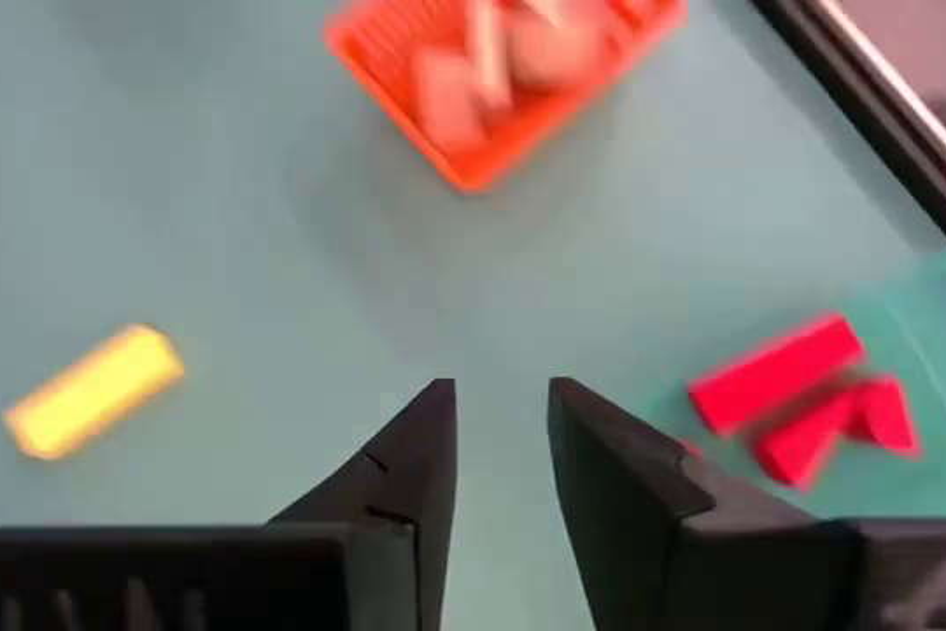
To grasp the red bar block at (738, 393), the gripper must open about 2.9 centimetres.
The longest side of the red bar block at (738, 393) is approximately 8.8 centimetres.
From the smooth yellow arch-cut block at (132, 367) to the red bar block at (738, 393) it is 32.9 centimetres.
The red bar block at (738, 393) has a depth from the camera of 29.1 centimetres.
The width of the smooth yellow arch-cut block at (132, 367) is 3.9 centimetres.
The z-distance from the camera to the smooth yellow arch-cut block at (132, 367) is 32.0 centimetres.
